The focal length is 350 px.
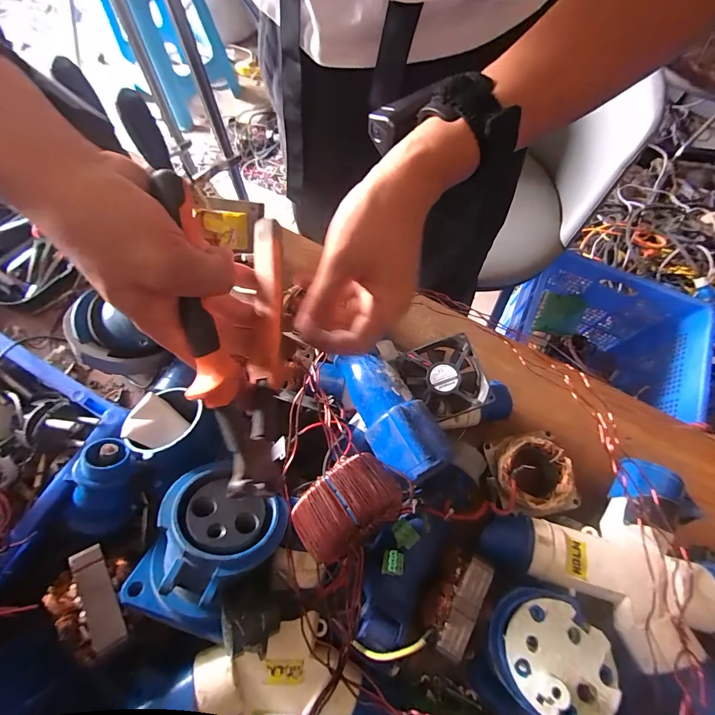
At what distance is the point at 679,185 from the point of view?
1.448 metres

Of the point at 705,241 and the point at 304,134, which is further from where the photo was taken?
the point at 705,241

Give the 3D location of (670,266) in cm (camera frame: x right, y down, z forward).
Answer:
(113.2, -32.9, 126.2)

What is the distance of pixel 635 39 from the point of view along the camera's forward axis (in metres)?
0.206

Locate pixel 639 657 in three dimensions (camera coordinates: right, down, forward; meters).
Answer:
(0.210, 0.224, 0.260)

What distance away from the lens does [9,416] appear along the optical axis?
32.8 cm

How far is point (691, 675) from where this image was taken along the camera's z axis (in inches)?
9.36

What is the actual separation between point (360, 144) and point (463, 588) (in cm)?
48.0

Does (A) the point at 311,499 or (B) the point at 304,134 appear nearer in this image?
(A) the point at 311,499

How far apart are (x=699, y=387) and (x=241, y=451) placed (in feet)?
3.417

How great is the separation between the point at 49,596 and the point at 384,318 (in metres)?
0.333

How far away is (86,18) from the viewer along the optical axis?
1405mm

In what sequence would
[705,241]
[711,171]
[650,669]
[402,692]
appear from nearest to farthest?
[650,669] → [402,692] → [705,241] → [711,171]

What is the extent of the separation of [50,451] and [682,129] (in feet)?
7.627

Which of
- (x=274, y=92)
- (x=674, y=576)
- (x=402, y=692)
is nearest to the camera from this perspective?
(x=674, y=576)

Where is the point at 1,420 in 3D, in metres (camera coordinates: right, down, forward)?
(-0.328, 0.058, 0.322)

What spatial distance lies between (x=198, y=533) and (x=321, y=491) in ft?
0.323

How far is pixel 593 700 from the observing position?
22.0 centimetres

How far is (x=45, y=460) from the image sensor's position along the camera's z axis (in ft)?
1.067

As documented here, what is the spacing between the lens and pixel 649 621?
0.269m

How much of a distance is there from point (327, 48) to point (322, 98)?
1.81 inches

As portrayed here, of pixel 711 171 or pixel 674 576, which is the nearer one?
pixel 674 576

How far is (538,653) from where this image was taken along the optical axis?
0.779 ft
